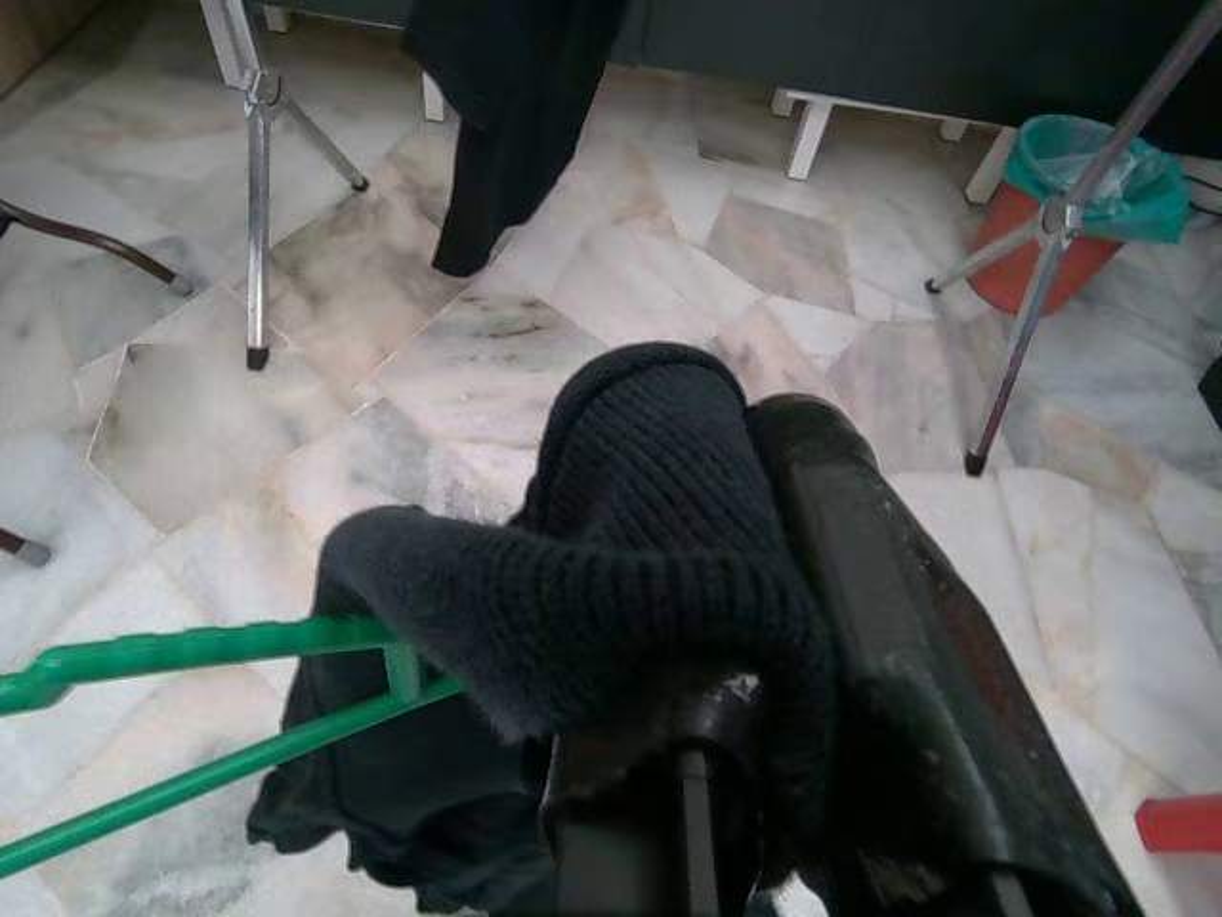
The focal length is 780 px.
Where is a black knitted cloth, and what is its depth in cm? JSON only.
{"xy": [655, 516], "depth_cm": 6.5}
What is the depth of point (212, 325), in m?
1.130
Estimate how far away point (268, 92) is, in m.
1.000
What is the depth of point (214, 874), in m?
0.756
